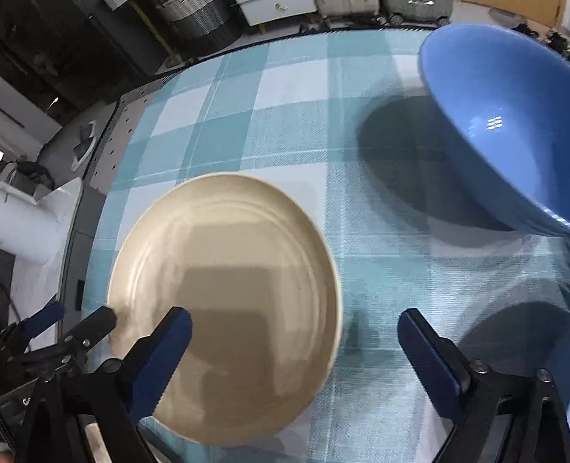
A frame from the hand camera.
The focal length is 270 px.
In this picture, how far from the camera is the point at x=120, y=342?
7.0 inches

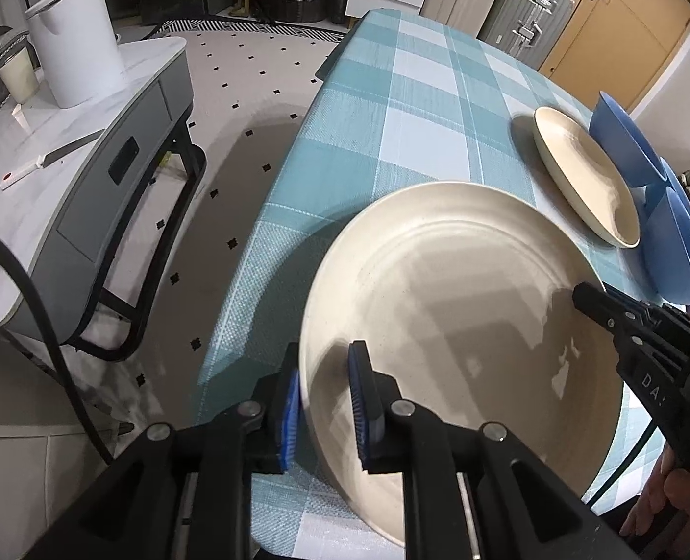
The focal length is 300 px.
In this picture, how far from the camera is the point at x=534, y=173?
9.5 inches

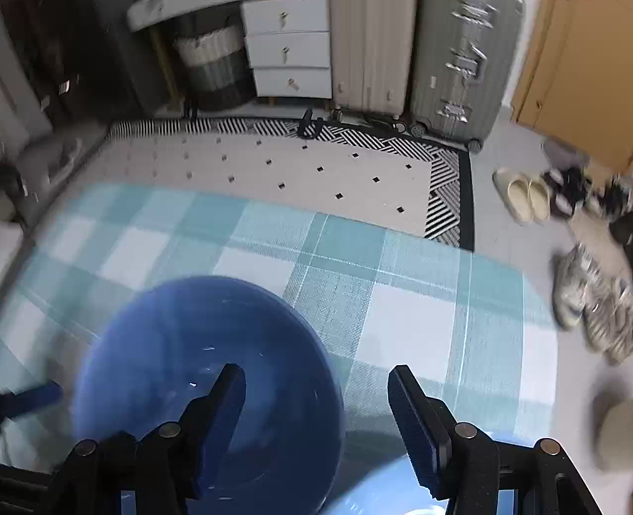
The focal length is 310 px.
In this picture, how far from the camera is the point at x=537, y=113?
46.9 inches

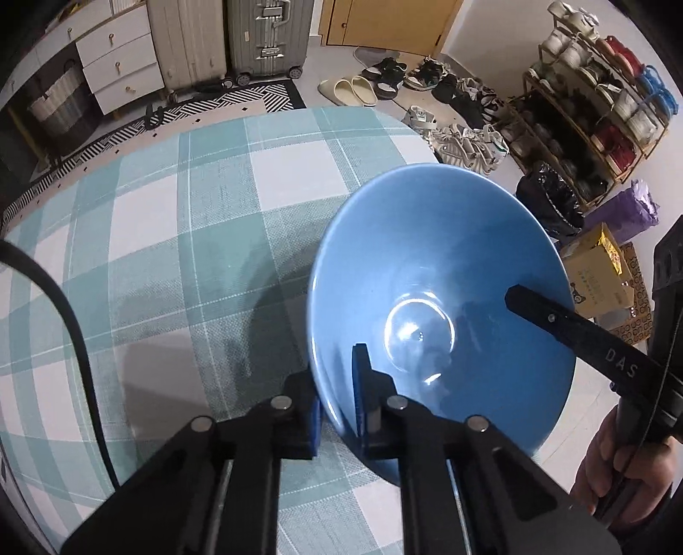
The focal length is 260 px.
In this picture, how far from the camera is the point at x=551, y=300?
5.3 inches

